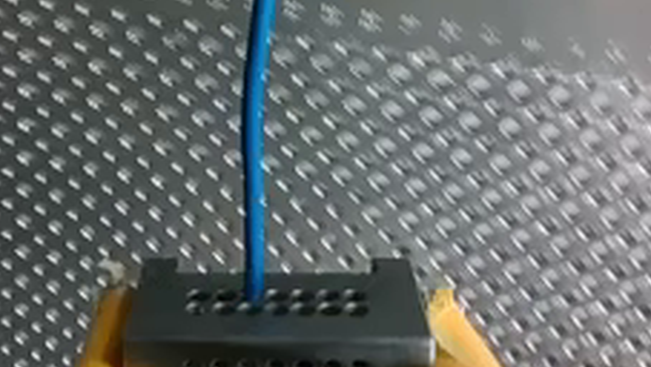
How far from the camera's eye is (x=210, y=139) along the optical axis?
469 mm

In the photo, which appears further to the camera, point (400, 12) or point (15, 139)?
point (15, 139)

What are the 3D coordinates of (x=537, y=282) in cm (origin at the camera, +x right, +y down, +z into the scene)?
(11.4, 5.4, 47.7)

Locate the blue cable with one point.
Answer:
[256, 104]

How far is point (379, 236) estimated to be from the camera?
1.567ft

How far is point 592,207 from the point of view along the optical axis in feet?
1.511

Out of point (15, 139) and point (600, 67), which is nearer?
point (600, 67)

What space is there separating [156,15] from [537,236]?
0.234 m

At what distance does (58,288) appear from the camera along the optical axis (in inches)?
20.14

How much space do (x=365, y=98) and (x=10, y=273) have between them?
0.789ft

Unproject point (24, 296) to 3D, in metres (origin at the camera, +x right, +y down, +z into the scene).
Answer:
(-0.184, 0.069, 0.515)

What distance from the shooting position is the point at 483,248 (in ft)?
1.554

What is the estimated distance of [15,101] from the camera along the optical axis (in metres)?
0.473

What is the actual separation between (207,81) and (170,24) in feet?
0.117

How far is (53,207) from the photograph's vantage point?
493 millimetres

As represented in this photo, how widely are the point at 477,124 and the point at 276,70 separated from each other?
108mm

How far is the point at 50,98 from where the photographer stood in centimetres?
47.0

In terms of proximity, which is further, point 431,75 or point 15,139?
point 15,139
